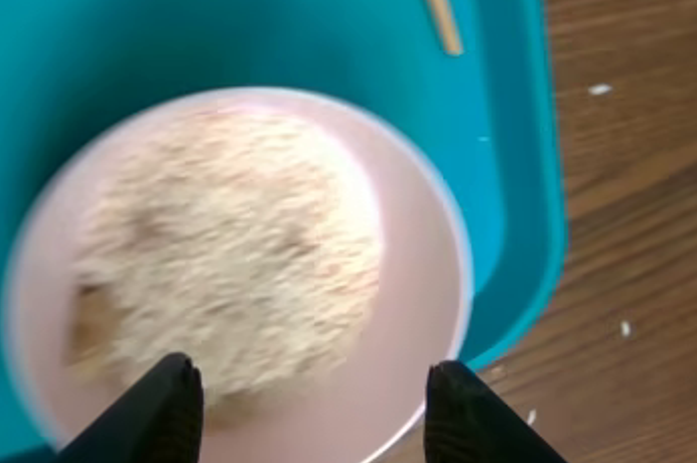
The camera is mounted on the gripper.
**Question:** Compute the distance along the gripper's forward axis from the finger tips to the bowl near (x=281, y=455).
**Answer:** 6.5 cm

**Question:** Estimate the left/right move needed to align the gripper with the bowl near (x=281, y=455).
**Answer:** left 1.0 cm

